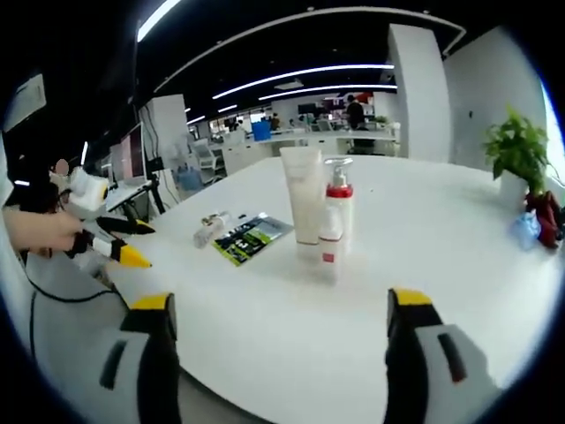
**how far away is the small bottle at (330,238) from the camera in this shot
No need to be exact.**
Approx. 22 cm.

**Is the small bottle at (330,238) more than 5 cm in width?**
No.

